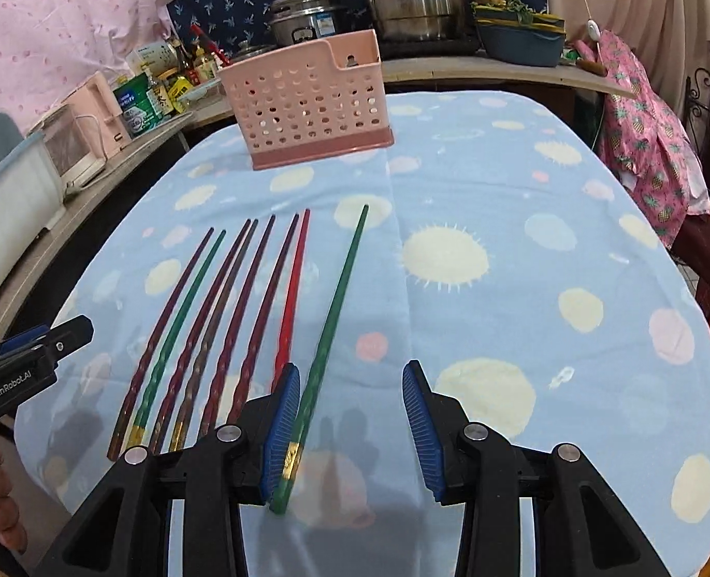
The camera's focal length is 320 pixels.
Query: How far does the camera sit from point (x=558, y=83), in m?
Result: 0.460 meters.
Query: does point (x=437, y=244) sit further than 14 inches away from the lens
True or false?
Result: False.
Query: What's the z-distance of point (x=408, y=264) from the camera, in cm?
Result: 22.2 centimeters.
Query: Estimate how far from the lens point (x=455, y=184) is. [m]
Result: 0.279 meters.
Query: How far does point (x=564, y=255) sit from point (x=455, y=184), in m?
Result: 0.122 meters.
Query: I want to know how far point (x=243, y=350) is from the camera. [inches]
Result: 7.9 inches.
